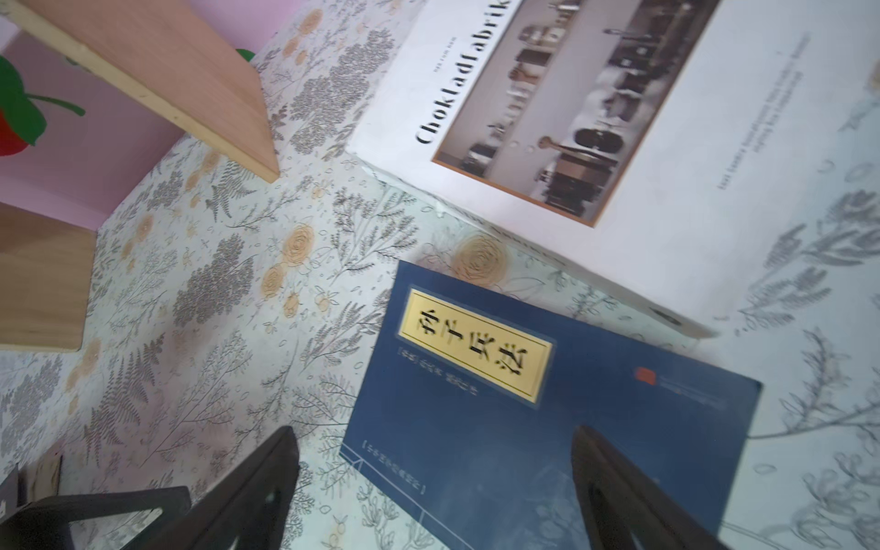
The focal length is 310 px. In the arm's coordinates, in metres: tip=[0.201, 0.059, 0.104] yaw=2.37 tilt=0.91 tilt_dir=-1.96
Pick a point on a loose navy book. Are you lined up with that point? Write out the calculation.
Loose navy book: at (548, 429)
Going straight down, the gripper lands at: (498, 421)
Offset right in the picture ~ 0.025 m
Offset up in the picture ~ -0.002 m
Picture right, in the arm's axes = (cos(yaw), sin(yaw)) = (cos(2.37), sin(2.37)) = (-0.717, 0.697)
Picture up, in the arm's axes = (-sin(yaw), cos(yaw)) = (-0.697, -0.717)
Move = offset right * picture right + offset up * picture up = 0.025 * (-0.717, 0.697) + (-0.002) * (-0.697, -0.717) = (-0.017, 0.019) m
New position = tip + move = (0.201, 0.059) + (-0.017, 0.019) = (0.184, 0.078) m
Length of the move = sqrt((-0.017)**2 + 0.019**2) = 0.025 m
Lined up (within 0.02 m)? 0.025 >= 0.02, so no
